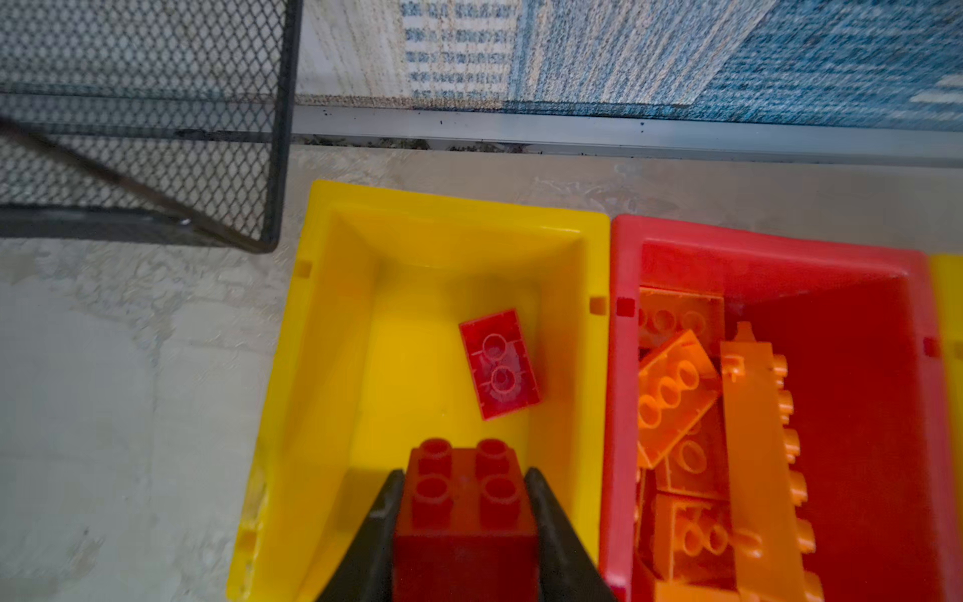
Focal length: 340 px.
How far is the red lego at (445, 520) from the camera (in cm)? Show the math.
Physical size ≈ 2.9 cm
Opposite edges: (396, 520), (534, 520)
Size in pixels = 534 - 396 = 138 px
Depth = focal length * physical size / size in pixels = 340 * 2.9 / 138 = 7.1 cm
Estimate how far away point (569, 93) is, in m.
0.23
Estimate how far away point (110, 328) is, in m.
0.20
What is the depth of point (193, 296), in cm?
20.8
